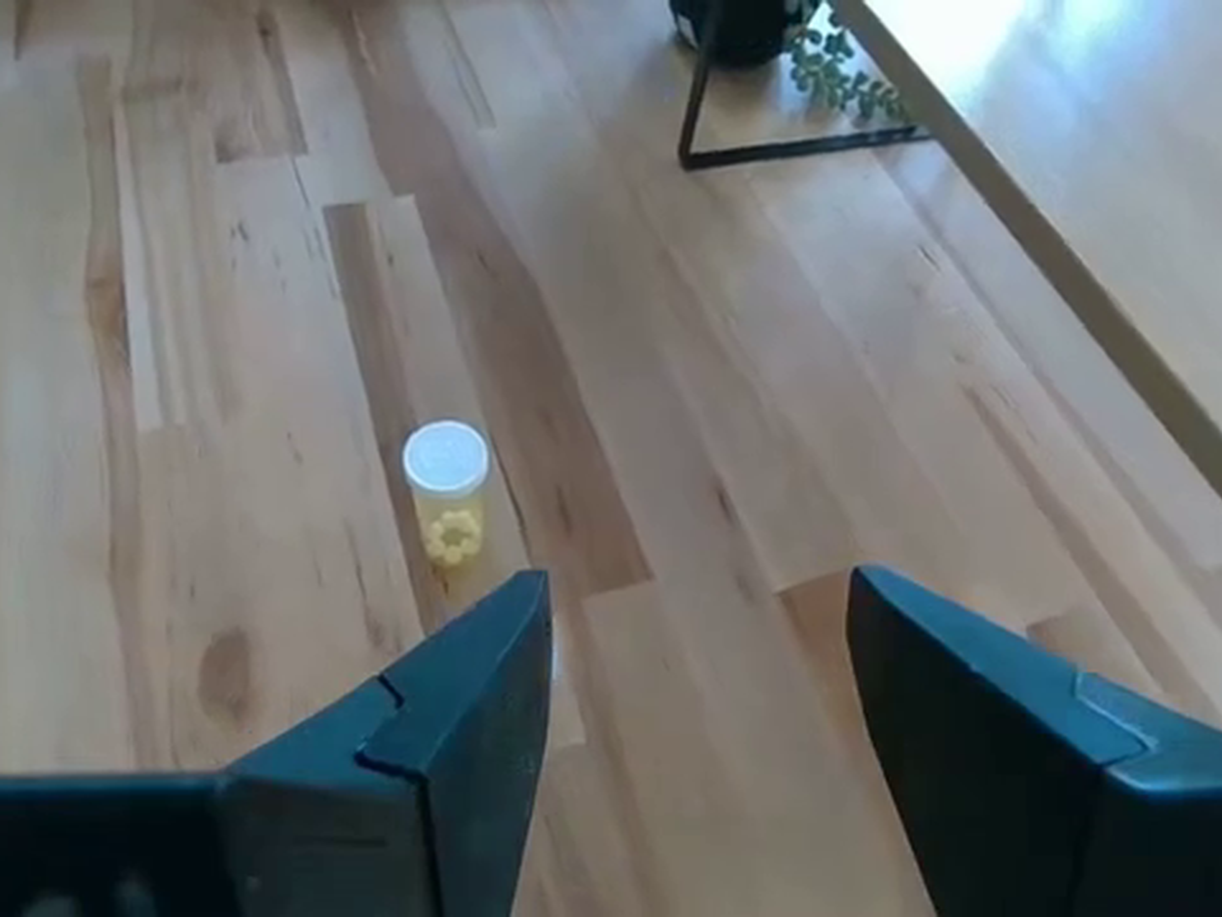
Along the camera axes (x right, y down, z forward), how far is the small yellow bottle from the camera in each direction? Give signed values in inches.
(-2.4, -0.1, 10.5)
